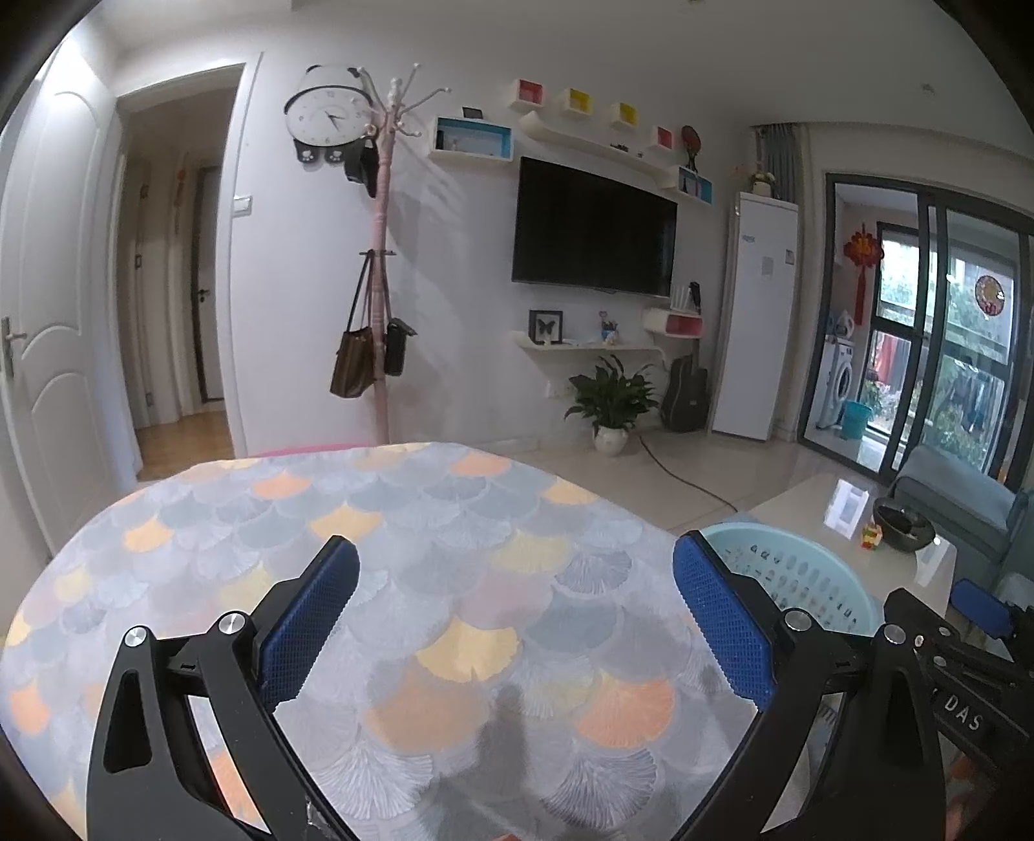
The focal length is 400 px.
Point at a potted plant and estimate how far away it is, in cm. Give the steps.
Location: (612, 398)
Edge pixels: (581, 374), (636, 418)
Size in pixels = √((636 − 581)² + (418 − 374)²) = 70 px
Actual size ≈ 38.0 cm
Distance from the camera = focal length × actual size ÷ size in pixels = 400 × 38.0 ÷ 70 = 217.1 cm
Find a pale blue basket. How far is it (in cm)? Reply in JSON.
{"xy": [795, 570], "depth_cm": 41.2}
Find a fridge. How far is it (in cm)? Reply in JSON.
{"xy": [762, 231], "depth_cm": 200.5}
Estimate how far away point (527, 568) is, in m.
0.259
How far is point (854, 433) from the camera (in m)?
2.831
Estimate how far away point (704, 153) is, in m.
2.020
